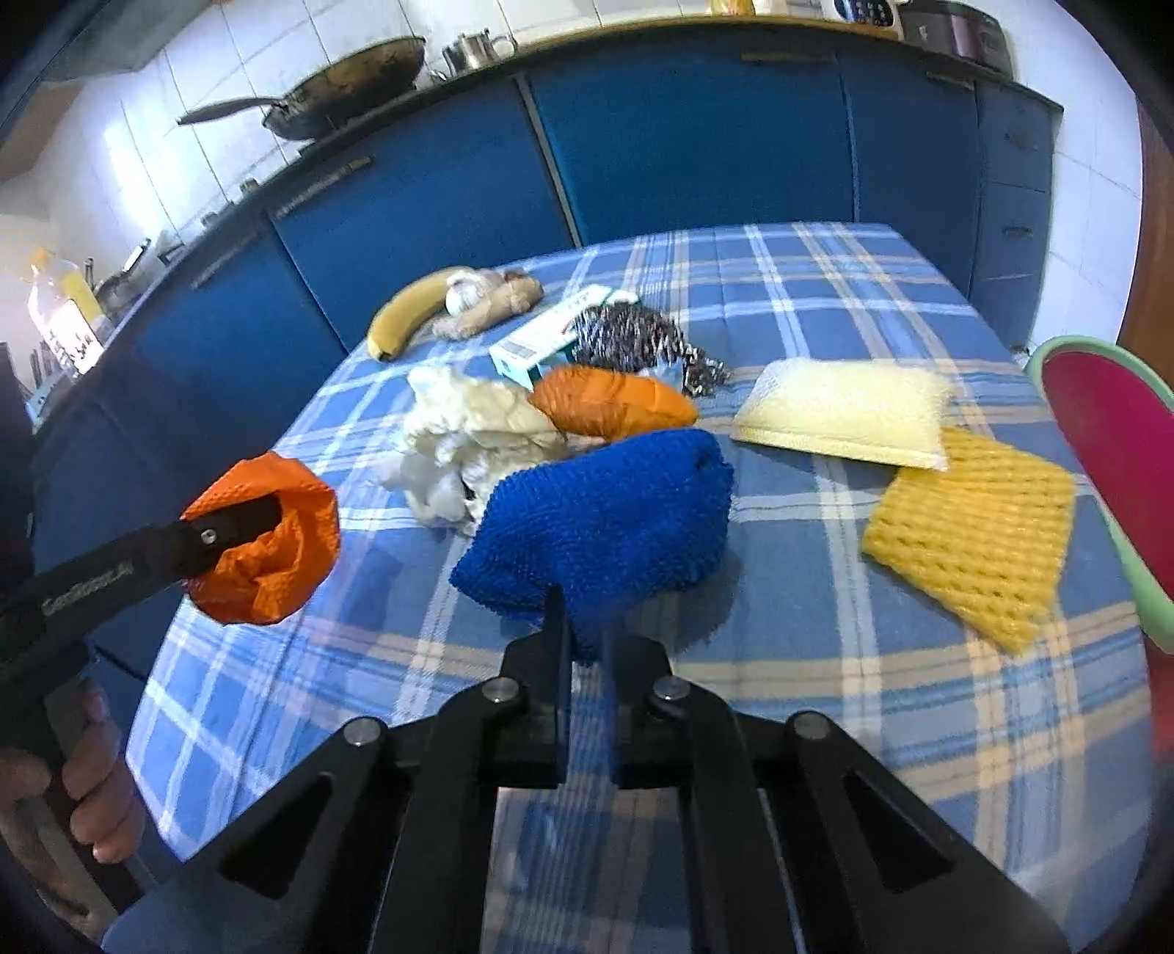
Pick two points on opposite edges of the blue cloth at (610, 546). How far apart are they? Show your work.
Real span: about 4.5 cm
Edge pixels: (548, 464), (649, 597)
Span in pixels = sqrt((649 - 548)^2 + (597 - 464)^2) = 167 px
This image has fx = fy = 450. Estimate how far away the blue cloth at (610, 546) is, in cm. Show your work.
Distance from the camera = focal length * real span / span in pixels = 450 * 4.5 / 167 = 12.1 cm
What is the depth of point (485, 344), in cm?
32.1
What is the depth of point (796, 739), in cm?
6.1
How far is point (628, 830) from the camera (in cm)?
10.1
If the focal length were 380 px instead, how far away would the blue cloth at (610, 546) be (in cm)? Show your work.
Distance from the camera = focal length * real span / span in pixels = 380 * 4.5 / 167 = 10.2 cm
